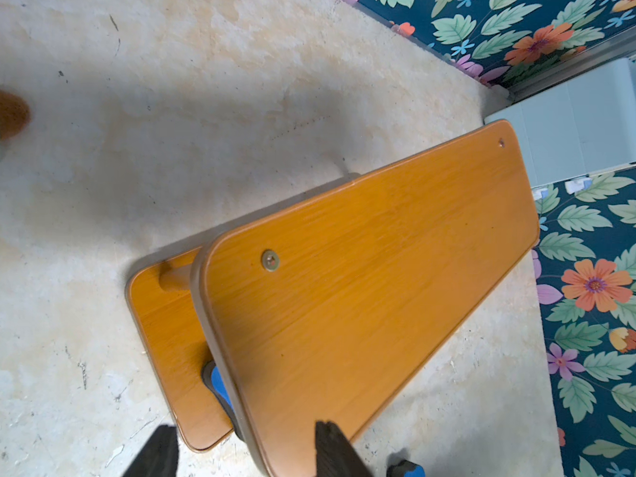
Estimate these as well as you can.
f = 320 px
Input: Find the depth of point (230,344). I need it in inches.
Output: 4.1 in
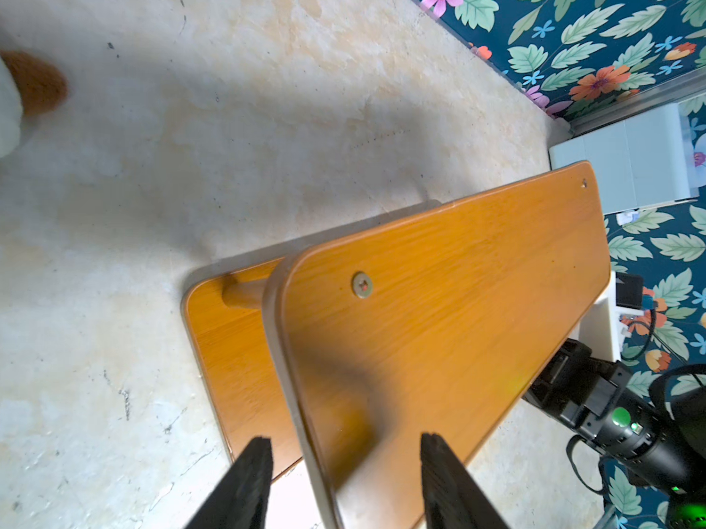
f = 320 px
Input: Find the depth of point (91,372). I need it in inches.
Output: 6.7 in
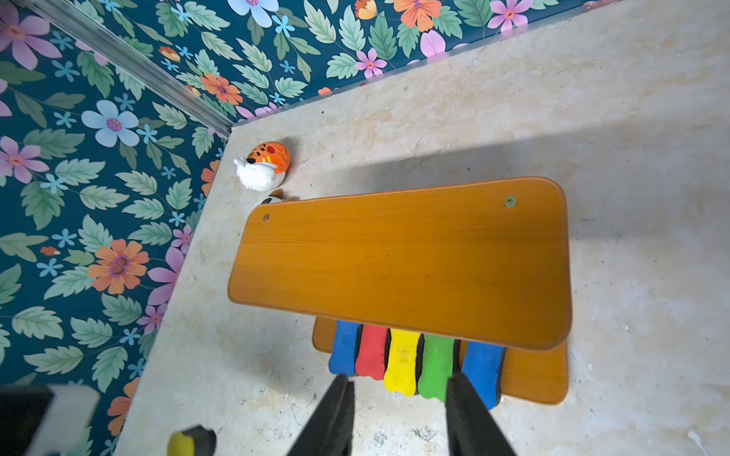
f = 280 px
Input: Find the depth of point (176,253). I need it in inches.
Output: 29.4 in
